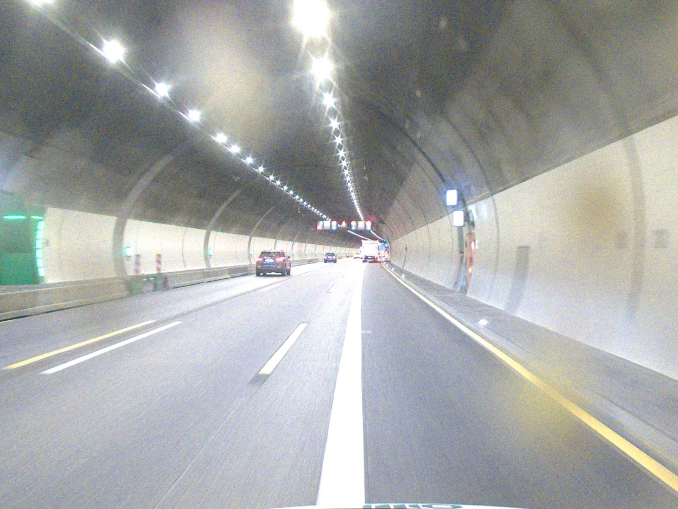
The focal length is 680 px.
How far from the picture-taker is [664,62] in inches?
311

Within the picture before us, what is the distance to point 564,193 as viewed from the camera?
12852mm

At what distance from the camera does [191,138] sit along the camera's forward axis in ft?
118

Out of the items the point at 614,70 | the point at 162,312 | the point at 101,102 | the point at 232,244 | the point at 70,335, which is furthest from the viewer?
the point at 232,244

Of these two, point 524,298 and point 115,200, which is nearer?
point 524,298

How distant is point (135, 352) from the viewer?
9583 mm

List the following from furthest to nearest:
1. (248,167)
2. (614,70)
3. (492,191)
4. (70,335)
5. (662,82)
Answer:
(248,167) > (492,191) > (70,335) > (614,70) > (662,82)

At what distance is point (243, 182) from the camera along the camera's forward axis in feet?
178

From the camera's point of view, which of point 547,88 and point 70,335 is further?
point 547,88

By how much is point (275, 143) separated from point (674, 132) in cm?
3728

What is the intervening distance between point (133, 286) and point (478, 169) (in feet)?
38.1

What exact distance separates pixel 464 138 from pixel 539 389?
41.0 ft

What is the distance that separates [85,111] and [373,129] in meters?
12.0

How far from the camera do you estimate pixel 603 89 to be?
378 inches

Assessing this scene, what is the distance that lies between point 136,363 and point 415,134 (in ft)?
59.2

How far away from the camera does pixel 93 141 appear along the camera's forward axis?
28224 mm

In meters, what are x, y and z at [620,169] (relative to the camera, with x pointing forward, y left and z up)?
(10.04, -4.21, 1.21)

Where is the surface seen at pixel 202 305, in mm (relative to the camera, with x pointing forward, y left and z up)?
(17768, 3489, -1248)

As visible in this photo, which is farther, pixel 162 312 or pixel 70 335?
pixel 162 312

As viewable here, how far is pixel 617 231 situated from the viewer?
10.3 meters

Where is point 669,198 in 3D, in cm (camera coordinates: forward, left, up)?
(856, -423, 69)

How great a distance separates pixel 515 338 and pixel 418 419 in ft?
20.6

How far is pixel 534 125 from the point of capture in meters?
13.4
